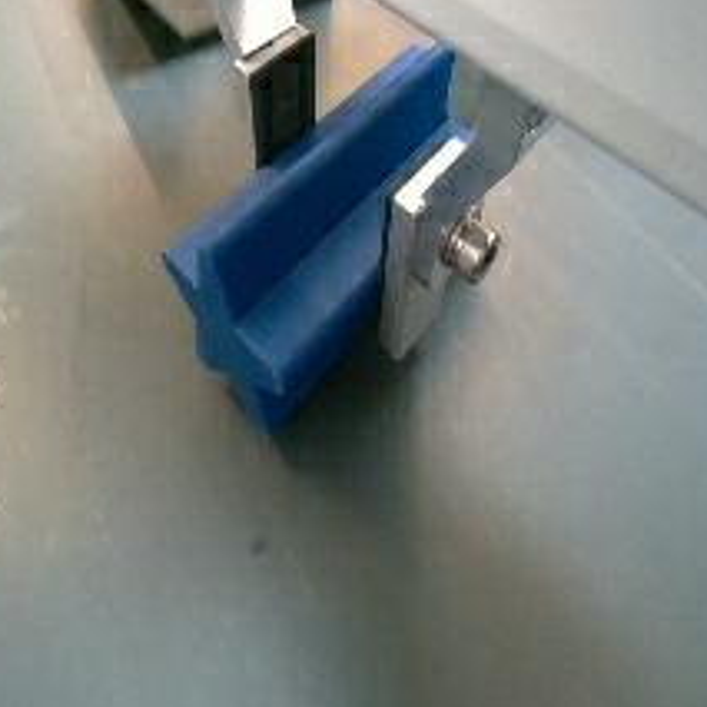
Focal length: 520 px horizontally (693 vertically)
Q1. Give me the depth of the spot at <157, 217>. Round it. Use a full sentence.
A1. The spot at <157, 217> has a depth from the camera of 7 in.

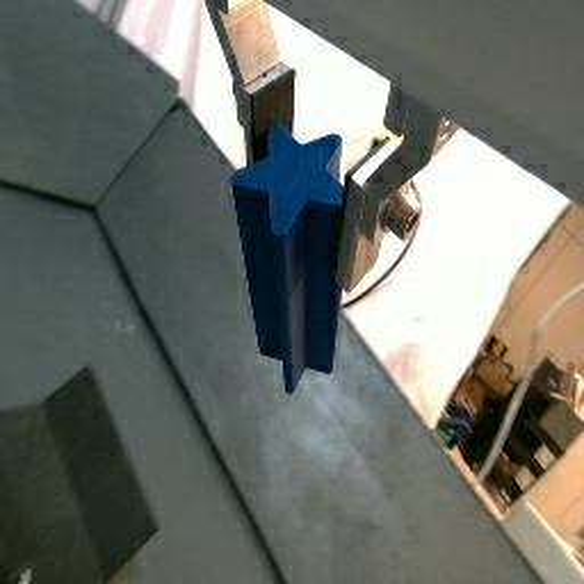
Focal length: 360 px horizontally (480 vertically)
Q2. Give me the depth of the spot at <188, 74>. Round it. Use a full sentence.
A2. The spot at <188, 74> has a depth from the camera of 28 in.

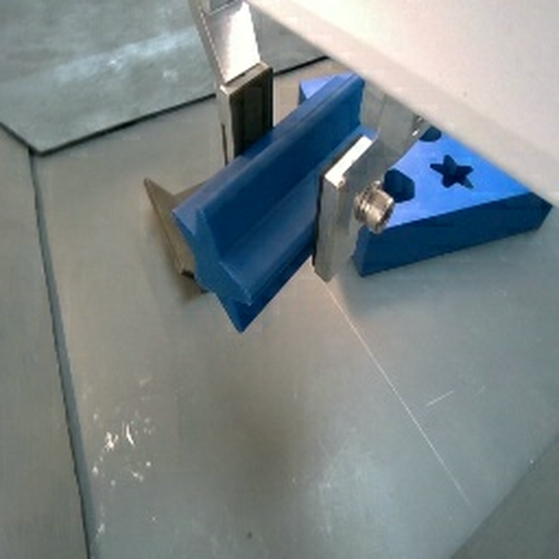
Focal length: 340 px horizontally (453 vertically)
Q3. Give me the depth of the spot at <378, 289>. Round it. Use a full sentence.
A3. The spot at <378, 289> has a depth from the camera of 14 in.

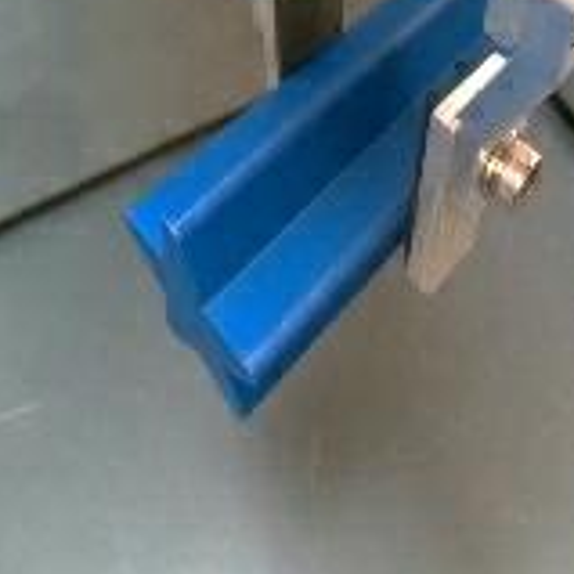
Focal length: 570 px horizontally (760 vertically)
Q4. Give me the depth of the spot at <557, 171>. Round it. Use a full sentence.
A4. The spot at <557, 171> has a depth from the camera of 11 in.

